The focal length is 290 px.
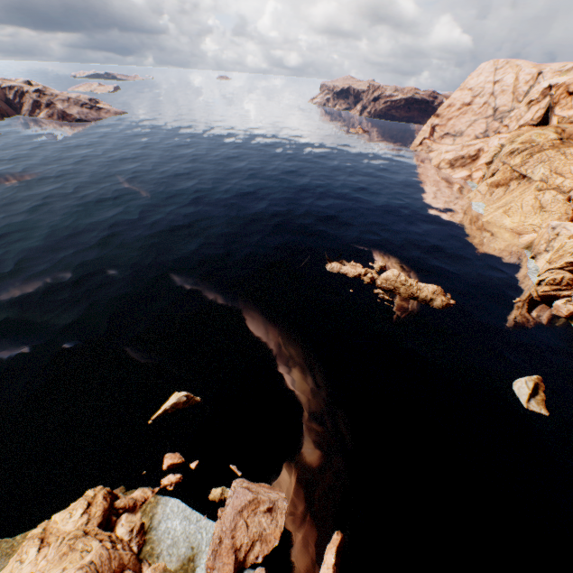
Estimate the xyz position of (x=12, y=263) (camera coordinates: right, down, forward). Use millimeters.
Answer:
(-38094, -3291, 40151)

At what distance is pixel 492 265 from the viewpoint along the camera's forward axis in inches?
1847

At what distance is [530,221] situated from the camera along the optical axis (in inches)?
2200

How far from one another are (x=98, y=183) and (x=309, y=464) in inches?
2776

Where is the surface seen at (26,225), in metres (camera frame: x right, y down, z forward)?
(-43.46, -10.30, 48.35)

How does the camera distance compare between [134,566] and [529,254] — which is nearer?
[134,566]

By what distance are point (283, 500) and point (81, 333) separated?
87.5ft

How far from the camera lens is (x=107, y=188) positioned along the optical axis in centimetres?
6245

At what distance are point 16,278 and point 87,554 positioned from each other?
36606 mm

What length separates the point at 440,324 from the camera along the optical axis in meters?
35.6

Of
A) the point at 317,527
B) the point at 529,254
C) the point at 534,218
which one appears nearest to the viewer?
the point at 317,527

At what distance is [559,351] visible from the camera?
109 ft

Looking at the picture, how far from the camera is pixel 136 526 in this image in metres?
18.3

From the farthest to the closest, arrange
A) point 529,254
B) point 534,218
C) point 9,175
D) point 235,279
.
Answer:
point 9,175
point 534,218
point 529,254
point 235,279

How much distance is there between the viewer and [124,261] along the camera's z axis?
138 feet

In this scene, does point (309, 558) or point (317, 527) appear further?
point (317, 527)

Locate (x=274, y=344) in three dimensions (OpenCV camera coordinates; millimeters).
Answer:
(-1290, 6305, 31654)

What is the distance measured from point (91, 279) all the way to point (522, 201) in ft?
254

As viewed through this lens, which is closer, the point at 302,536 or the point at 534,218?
the point at 302,536

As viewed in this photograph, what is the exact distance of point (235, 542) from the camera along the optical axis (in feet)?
58.4

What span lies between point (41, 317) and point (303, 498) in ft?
110

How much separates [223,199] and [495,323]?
52181 millimetres

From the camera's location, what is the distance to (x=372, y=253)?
47.8 meters
